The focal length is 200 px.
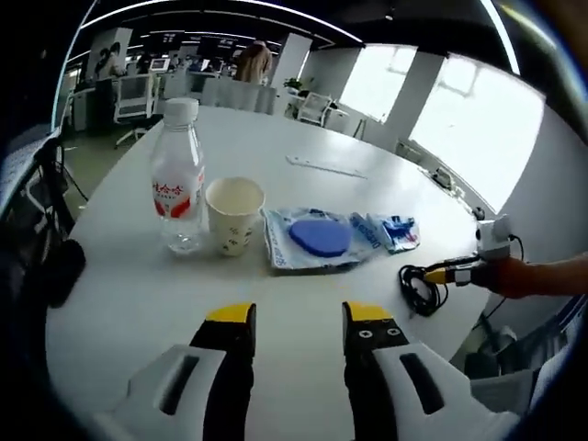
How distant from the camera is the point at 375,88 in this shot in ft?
9.802

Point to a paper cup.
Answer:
[234,214]

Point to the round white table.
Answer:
[138,303]

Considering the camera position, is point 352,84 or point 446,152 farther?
point 352,84

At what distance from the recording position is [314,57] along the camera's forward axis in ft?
15.495

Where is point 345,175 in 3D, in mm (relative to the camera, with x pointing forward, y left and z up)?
(566, -138, 132)

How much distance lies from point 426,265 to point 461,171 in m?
2.426

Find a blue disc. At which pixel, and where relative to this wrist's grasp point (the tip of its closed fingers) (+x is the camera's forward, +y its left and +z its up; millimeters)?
(312, 239), offset (164, -21, 21)

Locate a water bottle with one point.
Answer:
[179,179]

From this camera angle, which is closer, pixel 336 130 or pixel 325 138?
pixel 325 138

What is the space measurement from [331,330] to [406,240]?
301 mm

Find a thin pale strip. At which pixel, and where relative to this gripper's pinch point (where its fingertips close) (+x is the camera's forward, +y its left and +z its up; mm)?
(326, 167), offset (438, -82, 205)

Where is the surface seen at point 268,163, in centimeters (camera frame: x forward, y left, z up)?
(45.8, 7.7, 13.6)

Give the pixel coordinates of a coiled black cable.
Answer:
(418,287)

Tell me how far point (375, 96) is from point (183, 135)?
13.202 ft

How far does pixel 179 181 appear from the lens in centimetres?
14.3

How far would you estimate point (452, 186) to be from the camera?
1.374 meters

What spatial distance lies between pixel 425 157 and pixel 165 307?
2974mm

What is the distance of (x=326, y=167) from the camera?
562mm

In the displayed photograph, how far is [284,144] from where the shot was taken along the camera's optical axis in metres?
0.604

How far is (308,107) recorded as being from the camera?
2.936m

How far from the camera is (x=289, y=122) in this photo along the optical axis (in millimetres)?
912

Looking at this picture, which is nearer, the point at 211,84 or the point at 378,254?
the point at 378,254
